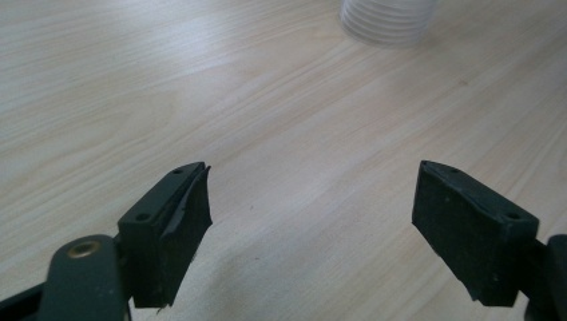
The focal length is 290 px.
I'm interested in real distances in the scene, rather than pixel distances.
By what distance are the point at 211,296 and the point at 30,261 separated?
8.0cm

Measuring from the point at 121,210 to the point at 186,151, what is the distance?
0.043 metres

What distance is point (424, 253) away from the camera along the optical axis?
0.446 ft

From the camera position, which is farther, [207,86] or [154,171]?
[207,86]

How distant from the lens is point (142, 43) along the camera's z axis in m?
0.207

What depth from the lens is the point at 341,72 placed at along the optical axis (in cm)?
20.3

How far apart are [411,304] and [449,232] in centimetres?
5.9

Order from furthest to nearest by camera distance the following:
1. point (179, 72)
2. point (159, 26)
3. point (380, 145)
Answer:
point (159, 26)
point (179, 72)
point (380, 145)

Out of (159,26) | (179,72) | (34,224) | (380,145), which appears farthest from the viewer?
(159,26)

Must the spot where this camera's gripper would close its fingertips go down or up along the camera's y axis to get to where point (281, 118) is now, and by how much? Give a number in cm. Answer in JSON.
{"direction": "up", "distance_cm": 3.3}

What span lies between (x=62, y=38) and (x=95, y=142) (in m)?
0.105

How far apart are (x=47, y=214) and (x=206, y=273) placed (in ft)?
0.268

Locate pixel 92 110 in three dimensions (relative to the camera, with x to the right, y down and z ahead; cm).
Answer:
(-11.3, -3.0, 17.1)

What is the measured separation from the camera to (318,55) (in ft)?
0.695

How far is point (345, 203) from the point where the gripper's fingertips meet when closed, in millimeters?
43

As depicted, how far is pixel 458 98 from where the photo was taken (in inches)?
7.74

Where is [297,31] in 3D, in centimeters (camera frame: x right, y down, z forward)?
(1.1, -10.1, 22.7)

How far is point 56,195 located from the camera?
140 mm

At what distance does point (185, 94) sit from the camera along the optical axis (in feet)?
0.597

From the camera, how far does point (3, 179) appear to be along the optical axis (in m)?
0.143

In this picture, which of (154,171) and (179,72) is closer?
(154,171)

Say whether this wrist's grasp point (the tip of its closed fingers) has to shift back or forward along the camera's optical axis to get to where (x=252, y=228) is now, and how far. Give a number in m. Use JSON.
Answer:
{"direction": "forward", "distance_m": 0.024}

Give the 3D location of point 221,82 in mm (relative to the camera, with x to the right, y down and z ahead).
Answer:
(-41, -51, 190)

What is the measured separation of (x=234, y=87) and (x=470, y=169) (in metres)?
0.149

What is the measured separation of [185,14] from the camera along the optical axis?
0.756 feet

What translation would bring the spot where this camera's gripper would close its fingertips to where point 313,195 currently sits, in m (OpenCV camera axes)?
(0.006, 0.011, 0.036)
